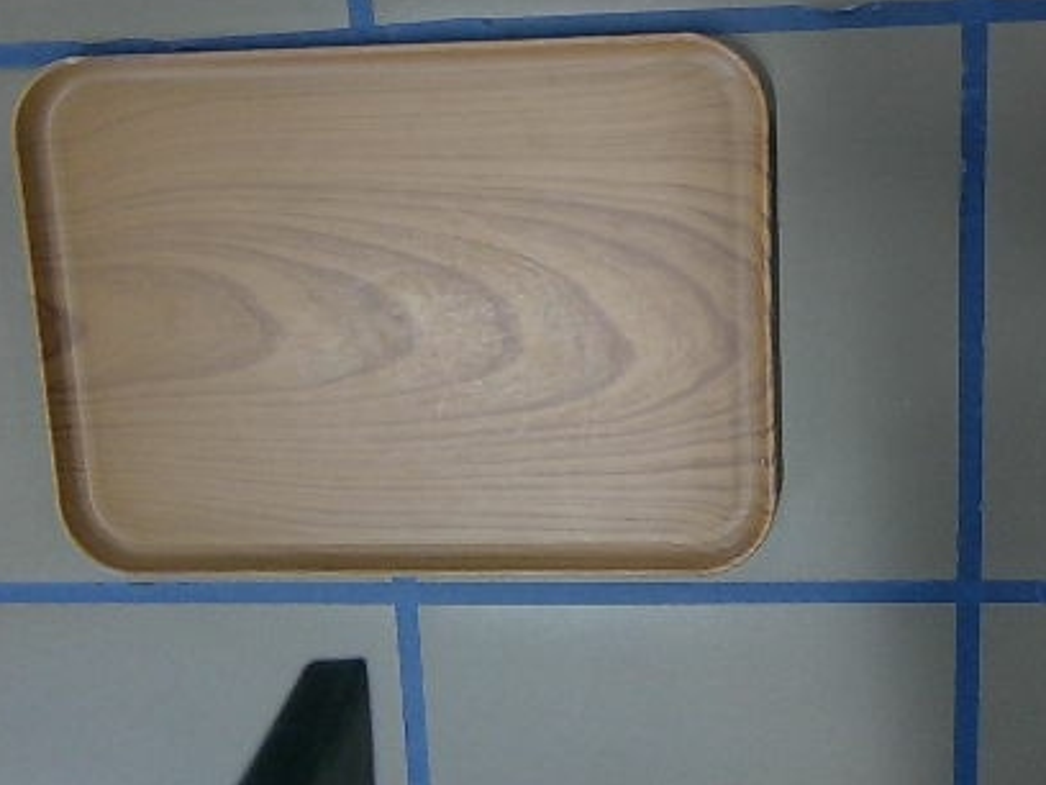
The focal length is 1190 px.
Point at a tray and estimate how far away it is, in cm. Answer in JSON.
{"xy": [424, 306], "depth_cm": 49.3}
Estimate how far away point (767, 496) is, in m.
0.490
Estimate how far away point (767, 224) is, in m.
0.469
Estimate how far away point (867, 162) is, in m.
0.471
